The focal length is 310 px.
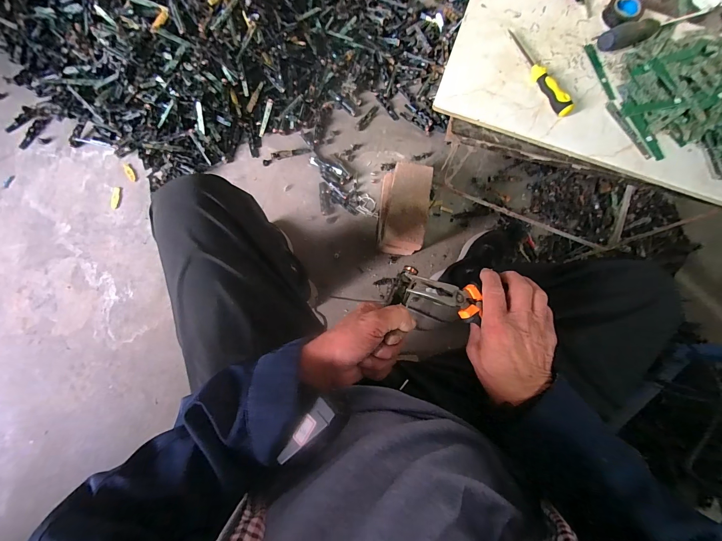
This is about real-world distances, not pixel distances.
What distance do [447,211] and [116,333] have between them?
0.921 metres

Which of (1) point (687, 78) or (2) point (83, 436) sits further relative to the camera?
(2) point (83, 436)

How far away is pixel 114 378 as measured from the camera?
753 mm

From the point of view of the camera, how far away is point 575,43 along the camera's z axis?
45.6 centimetres

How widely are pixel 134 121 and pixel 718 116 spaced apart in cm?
116.6

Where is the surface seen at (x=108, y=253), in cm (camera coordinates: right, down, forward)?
(-66.9, -4.5, 81.3)

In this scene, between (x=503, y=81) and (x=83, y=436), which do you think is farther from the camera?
(x=83, y=436)

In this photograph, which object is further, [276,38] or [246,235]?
[276,38]

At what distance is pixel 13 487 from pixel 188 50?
3.659ft

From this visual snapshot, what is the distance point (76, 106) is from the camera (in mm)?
823

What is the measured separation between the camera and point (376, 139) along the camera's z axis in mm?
897

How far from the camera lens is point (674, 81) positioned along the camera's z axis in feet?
1.361

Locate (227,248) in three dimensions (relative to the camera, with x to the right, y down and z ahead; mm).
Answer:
(-154, -25, 356)

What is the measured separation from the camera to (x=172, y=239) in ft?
1.135

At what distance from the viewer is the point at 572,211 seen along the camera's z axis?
2.751 ft

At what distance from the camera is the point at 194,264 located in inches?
13.45

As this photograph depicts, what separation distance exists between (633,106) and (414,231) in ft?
1.420

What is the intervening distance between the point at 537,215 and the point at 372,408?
2.544 ft

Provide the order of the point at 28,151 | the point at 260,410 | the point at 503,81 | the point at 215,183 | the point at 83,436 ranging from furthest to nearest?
1. the point at 28,151
2. the point at 83,436
3. the point at 503,81
4. the point at 215,183
5. the point at 260,410

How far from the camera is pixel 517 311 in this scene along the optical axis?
1.041 feet

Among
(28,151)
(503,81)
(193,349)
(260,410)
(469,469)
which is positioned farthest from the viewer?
(28,151)

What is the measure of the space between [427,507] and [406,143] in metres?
0.875

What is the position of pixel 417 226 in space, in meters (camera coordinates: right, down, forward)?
(0.140, -0.108, 0.761)
